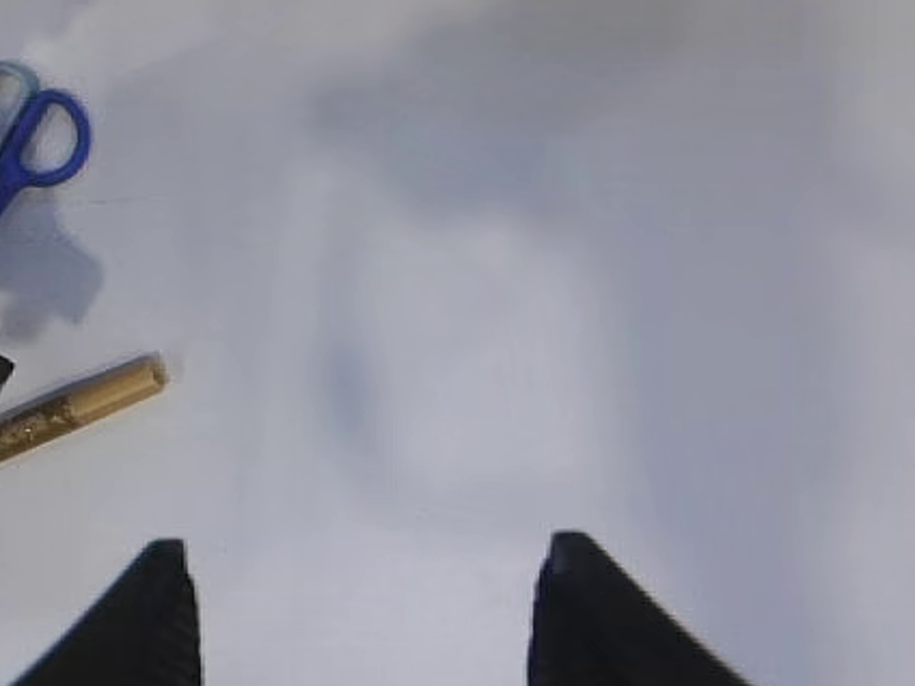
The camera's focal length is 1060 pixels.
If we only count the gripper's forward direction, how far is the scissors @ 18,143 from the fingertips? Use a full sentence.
In the pointing direction, the distance still to close between the jaws and the scissors @ 18,143 is 283mm.
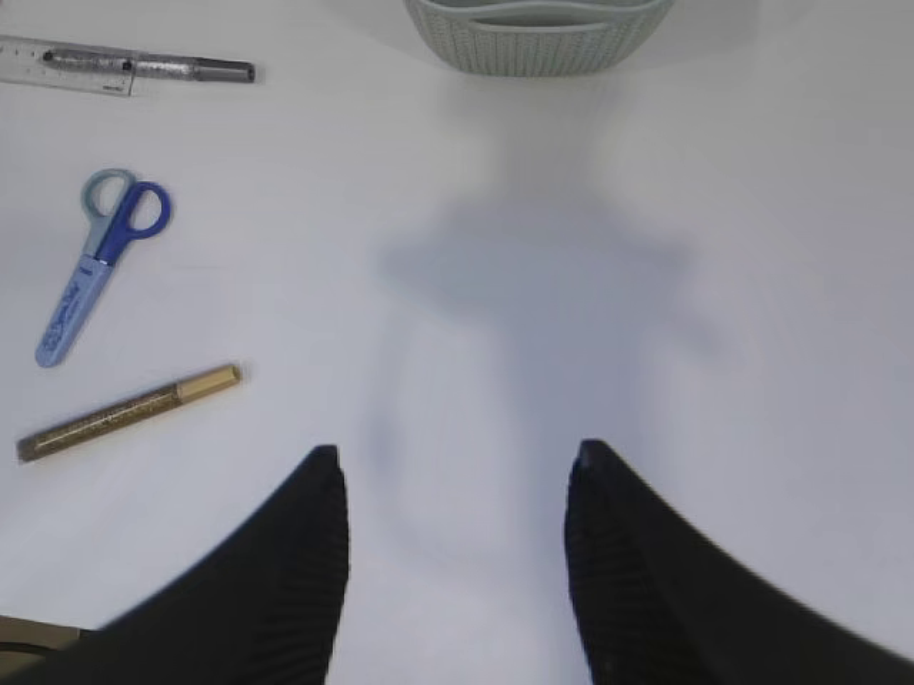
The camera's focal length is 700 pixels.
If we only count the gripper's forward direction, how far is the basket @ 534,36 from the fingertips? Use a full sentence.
In the pointing direction, the distance still to close between the jaws and the basket @ 534,36 is 278mm.
